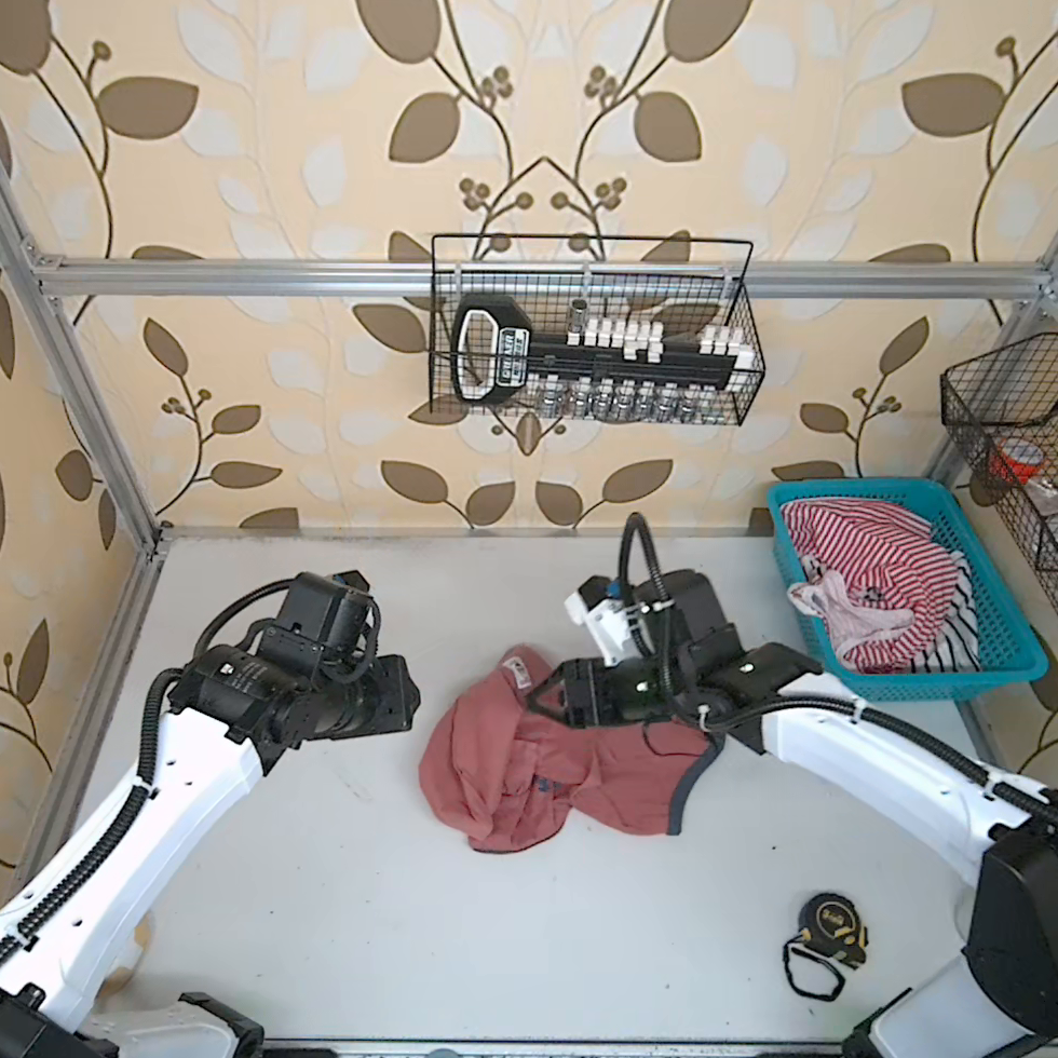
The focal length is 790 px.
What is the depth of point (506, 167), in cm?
85.1
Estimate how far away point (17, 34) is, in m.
0.767
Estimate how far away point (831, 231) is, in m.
0.904
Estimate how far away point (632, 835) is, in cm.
92.0
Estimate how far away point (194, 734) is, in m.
0.507
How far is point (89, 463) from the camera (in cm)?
111.8
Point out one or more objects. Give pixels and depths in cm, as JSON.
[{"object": "black socket set tool", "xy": [595, 368], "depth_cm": 85.5}, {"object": "black tape measure", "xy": [806, 948], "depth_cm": 83.5}]
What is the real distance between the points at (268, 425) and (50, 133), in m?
0.400
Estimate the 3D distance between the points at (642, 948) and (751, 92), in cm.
88.6
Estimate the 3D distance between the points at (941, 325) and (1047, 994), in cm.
83.2
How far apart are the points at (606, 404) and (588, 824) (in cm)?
48.4
